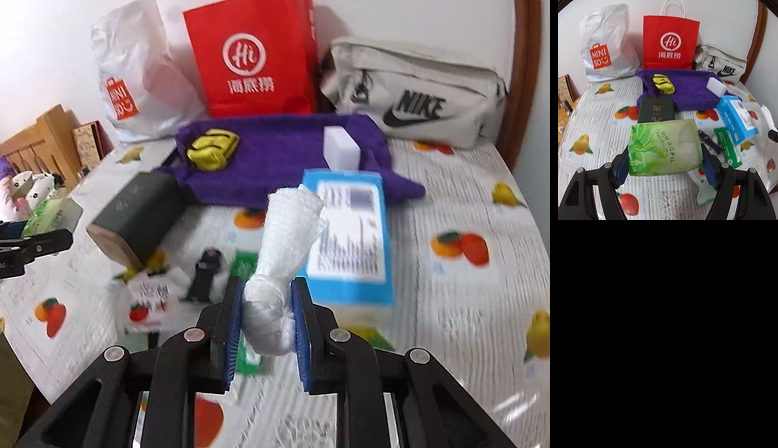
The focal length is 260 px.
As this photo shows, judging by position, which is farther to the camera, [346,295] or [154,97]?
[154,97]

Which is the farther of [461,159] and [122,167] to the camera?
[122,167]

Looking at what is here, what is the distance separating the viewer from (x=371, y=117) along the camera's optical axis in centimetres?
42.3

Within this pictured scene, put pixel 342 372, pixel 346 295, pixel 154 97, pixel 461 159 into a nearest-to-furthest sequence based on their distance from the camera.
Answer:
pixel 342 372 < pixel 346 295 < pixel 461 159 < pixel 154 97

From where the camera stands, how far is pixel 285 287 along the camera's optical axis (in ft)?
0.382

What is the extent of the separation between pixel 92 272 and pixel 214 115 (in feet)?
1.358

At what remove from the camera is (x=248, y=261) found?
27.0 centimetres

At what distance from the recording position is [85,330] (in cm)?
24.0

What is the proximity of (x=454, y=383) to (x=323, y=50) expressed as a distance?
1.949ft

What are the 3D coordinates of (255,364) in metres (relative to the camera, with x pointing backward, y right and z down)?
(-0.208, -0.016, 0.123)

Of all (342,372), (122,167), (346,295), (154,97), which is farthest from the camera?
(122,167)

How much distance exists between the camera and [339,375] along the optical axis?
0.221 feet

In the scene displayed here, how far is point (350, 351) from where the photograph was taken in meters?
0.071

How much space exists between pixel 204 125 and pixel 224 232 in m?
0.275

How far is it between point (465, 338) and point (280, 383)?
0.181 m

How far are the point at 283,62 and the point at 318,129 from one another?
0.462ft

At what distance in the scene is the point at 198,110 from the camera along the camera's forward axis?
1.761 ft

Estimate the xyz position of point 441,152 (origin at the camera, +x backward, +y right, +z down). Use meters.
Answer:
(-0.397, 0.305, -0.128)

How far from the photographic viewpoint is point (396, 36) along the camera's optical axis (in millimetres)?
408

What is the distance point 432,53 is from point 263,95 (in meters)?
0.343

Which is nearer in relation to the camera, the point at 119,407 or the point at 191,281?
the point at 119,407

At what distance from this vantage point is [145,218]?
0.948ft

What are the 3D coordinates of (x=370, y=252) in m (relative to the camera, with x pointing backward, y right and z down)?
(-0.210, 0.080, 0.024)
